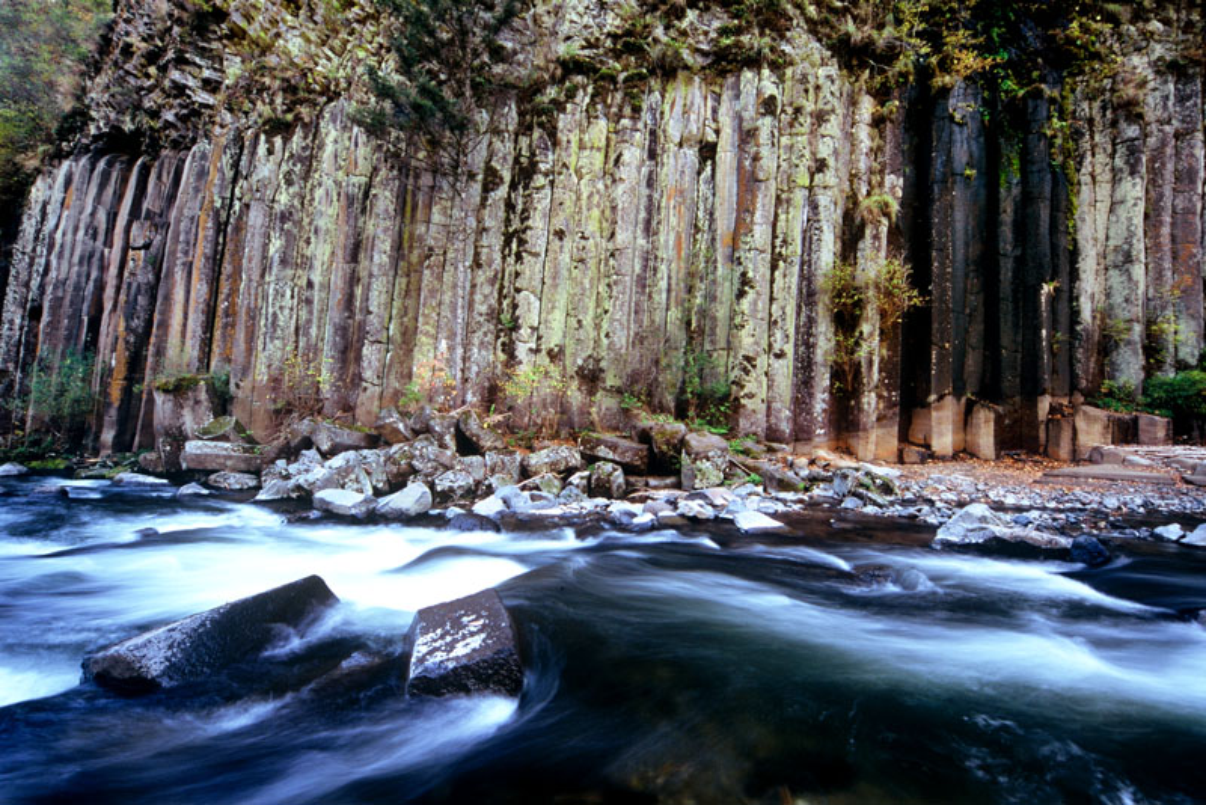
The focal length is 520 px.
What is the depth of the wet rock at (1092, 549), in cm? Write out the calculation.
Edge pixels: (1070, 554), (1110, 554)
True span ≈ 31.2 cm
Span in the image = 1110 - 1070 = 40 px
Depth = focal length · true span / span in the image = 520 · 31.2 / 40 = 405.6 cm
